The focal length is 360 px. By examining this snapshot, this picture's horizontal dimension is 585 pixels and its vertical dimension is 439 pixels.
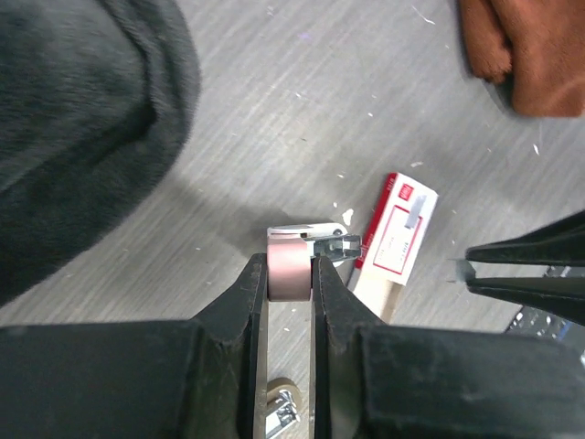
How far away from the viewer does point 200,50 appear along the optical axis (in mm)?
189

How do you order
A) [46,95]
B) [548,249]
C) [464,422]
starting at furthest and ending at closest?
[548,249] → [46,95] → [464,422]

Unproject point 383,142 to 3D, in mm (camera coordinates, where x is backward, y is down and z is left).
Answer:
(-238, -52, -60)

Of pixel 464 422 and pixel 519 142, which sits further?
pixel 519 142

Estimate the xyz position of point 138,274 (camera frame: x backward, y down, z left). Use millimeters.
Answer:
(-192, 29, 83)

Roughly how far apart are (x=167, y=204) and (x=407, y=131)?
163 mm

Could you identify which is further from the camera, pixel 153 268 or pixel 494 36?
pixel 494 36

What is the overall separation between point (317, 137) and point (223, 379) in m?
0.18

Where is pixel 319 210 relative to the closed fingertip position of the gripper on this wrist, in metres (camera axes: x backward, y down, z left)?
(-0.078, -0.023, -0.019)

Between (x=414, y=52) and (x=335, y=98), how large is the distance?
0.07 metres

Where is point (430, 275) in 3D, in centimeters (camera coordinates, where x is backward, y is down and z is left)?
(-27.0, 4.1, -10.4)

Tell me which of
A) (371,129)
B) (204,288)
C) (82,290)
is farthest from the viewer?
(371,129)

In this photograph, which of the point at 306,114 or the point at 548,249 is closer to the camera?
the point at 548,249

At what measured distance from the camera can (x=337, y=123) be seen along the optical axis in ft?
0.73

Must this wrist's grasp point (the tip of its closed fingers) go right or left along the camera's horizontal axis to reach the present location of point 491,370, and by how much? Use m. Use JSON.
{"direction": "right", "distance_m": 0.020}

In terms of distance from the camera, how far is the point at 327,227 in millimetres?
215

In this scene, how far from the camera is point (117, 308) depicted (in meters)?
0.19

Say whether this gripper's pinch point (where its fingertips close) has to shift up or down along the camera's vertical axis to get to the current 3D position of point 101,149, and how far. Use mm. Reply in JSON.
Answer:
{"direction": "up", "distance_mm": 44}

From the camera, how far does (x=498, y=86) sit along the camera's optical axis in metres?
0.27

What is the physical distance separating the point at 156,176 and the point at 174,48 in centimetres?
4.5

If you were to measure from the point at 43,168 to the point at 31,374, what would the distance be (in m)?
0.12

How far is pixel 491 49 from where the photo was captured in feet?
0.79

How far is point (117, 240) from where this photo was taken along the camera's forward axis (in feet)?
0.61

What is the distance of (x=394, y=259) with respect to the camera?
0.792ft

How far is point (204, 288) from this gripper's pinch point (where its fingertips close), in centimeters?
7.8

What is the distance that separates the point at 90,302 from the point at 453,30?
28.6 cm

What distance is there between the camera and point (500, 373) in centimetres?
3.2
